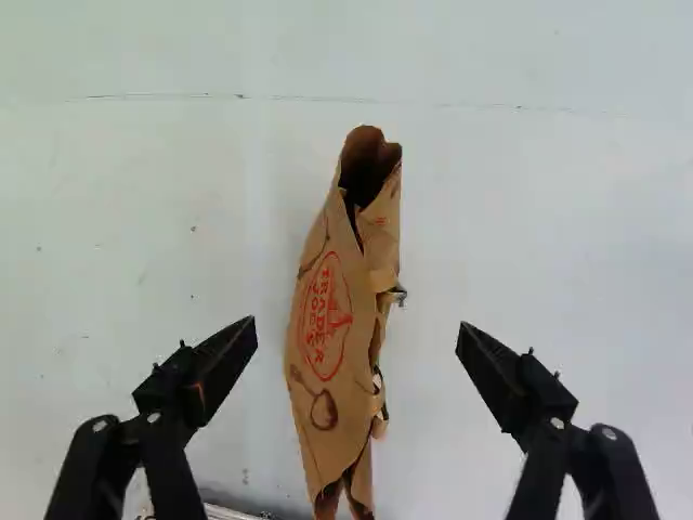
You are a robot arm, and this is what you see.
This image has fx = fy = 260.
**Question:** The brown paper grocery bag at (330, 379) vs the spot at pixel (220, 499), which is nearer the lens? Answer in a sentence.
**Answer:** Of the brown paper grocery bag at (330, 379) and the spot at pixel (220, 499), the one in front from the camera's view is the brown paper grocery bag at (330, 379).

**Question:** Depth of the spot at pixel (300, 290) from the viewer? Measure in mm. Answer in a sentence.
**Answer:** The spot at pixel (300, 290) lies at roughly 462 millimetres from the camera.

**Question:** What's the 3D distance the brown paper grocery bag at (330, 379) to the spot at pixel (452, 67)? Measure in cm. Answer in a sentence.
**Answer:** A string stretched from the brown paper grocery bag at (330, 379) to the spot at pixel (452, 67) would measure 68.6 centimetres.

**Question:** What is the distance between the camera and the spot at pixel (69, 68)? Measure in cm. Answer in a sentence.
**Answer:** Measured from the camera, the spot at pixel (69, 68) is 50.6 centimetres away.

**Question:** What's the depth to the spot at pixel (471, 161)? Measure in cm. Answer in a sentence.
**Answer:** The camera is separated from the spot at pixel (471, 161) by 58.0 centimetres.

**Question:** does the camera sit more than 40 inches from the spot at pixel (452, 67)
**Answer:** no

